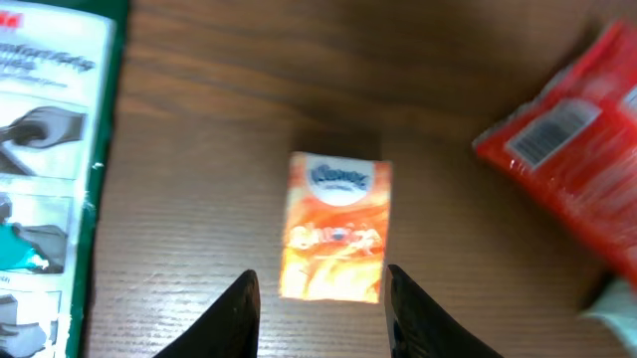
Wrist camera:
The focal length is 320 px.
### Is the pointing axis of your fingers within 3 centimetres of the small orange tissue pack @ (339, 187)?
Yes

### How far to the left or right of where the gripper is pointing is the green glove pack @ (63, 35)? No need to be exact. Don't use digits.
Thirteen centimetres to the left

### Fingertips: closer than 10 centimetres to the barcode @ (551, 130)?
No

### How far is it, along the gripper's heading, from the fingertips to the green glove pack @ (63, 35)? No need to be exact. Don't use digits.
Eleven centimetres

